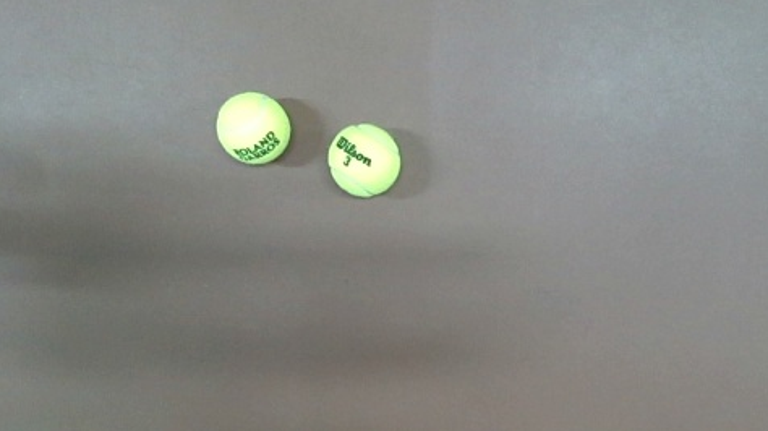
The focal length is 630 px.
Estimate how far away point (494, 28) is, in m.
0.602
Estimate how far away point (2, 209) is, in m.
0.689
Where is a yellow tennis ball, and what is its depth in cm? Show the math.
Pixel: (255, 128)
Opposite edges: (229, 153), (278, 103)
Apparent size = sqrt((278 - 229)**2 + (153 - 103)**2) = 70 px
True size ~ 6.7 cm
Distance = focal length * true size / apparent size = 630 * 6.7 / 70 = 60.3 cm
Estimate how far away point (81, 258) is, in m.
0.695
